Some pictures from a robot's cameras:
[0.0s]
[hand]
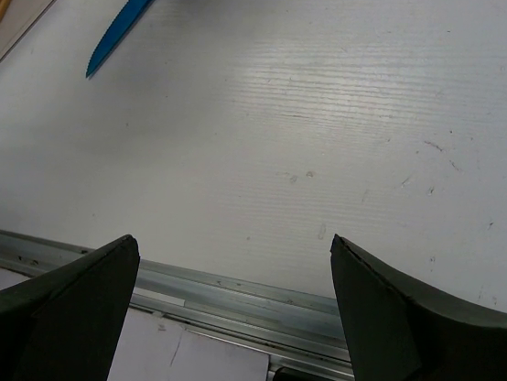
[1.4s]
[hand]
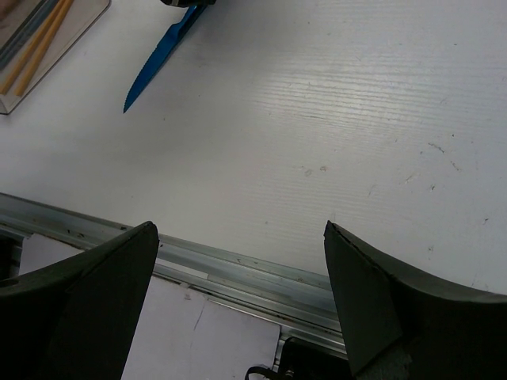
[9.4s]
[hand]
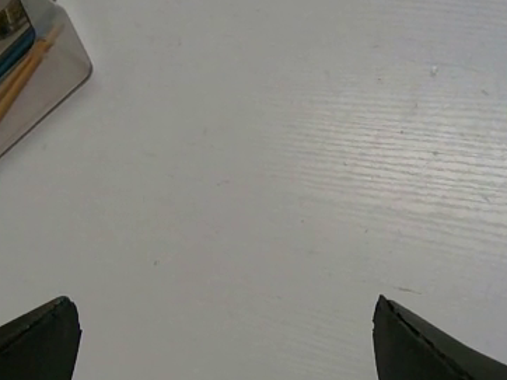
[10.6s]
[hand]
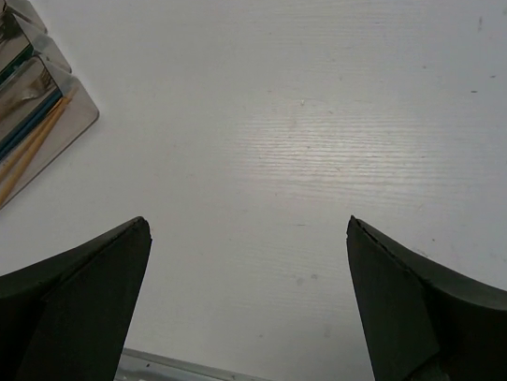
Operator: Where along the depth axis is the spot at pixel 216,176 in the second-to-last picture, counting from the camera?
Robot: about 37.7 cm
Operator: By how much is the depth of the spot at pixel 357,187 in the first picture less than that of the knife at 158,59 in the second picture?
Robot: 4.9 cm
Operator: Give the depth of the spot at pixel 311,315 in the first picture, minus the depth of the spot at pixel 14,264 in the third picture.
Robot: -11.7 cm
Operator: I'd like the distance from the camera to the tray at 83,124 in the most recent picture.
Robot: about 46.4 cm
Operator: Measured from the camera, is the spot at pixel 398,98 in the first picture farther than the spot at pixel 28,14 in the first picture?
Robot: no
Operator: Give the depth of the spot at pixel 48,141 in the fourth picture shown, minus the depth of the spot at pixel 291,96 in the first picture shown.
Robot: 15.8 cm
